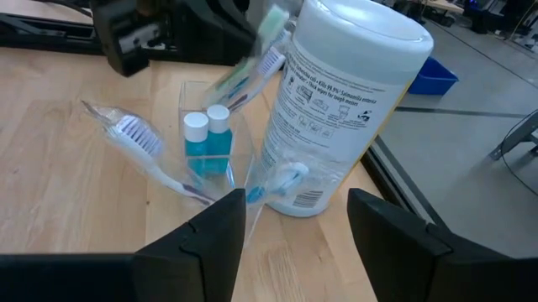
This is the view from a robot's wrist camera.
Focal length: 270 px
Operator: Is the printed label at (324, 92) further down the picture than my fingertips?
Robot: No.
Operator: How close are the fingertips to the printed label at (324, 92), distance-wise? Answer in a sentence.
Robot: From the end effector fingertips to the printed label at (324, 92) it is 11.7 cm.
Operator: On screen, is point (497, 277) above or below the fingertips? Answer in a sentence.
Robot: In the shot, point (497, 277) is below the fingertips.
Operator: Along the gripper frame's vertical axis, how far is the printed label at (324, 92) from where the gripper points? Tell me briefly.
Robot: It's 2.6 cm up.
